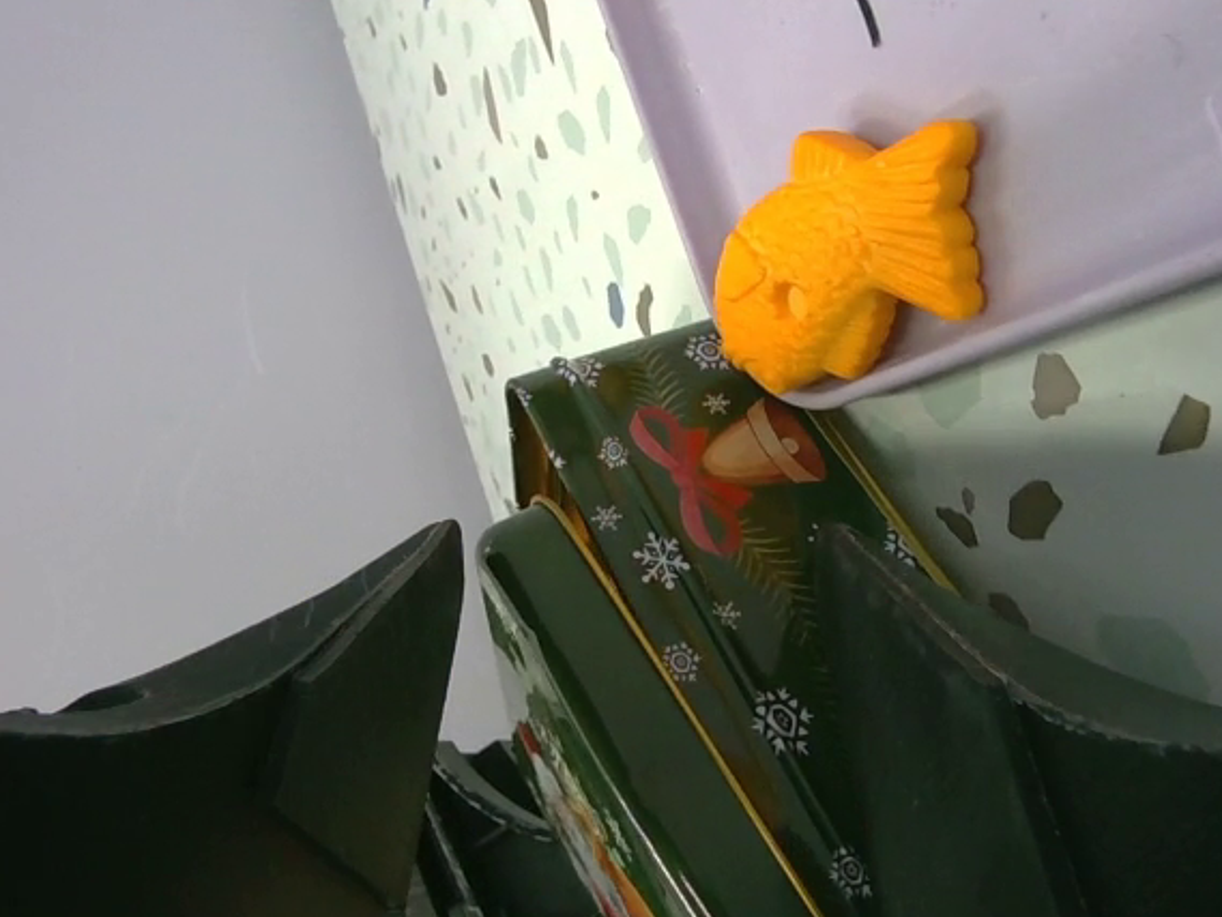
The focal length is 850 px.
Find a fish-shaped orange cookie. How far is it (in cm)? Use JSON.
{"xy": [868, 228], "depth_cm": 13.1}
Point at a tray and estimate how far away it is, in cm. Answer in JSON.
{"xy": [1126, 54], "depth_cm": 9.8}
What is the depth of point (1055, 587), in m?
0.139
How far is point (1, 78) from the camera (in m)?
0.536
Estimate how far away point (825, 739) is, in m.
0.131
